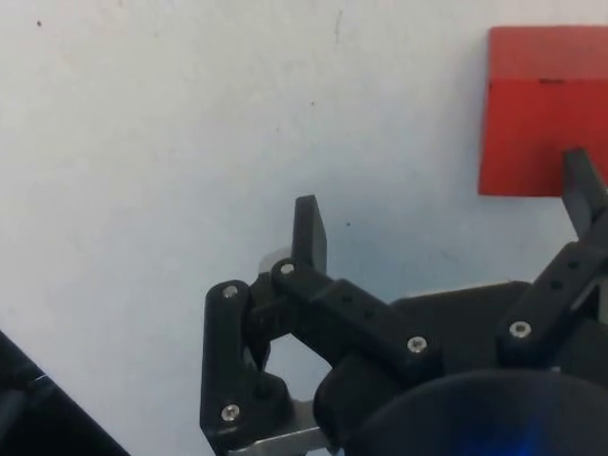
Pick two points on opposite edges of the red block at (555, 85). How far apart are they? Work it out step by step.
Physical size ≈ 6.7 cm
Endpoints: (554, 196), (557, 26)
Size in the image = √((557 - 554)² + (196 - 26)²) = 170 px
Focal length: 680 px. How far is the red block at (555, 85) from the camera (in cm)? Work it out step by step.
Depth = focal length · physical size / size in the image = 680 · 6.7 / 170 = 26.8 cm
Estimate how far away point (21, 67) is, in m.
0.33
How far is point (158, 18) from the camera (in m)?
0.30
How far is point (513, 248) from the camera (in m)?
0.35
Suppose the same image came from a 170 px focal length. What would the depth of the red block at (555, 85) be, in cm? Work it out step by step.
Depth = focal length · physical size / size in the image = 170 · 6.7 / 170 = 6.7 cm
